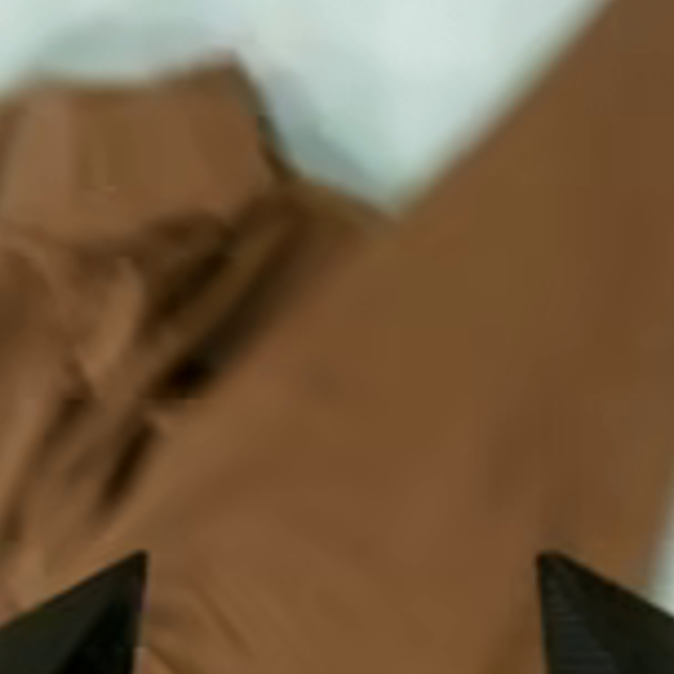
Give the depth of the point at (419, 82) relative to the camera. 310 millimeters
Give the depth of the point at (432, 121) relative to the camera. 310 millimeters
Give the depth of the point at (605, 308) relative to the camera. 282 millimeters
Give the depth of the point at (374, 179) relative to the camera. 331 millimeters
Give the depth of the point at (423, 73) relative to the camera. 308 millimeters
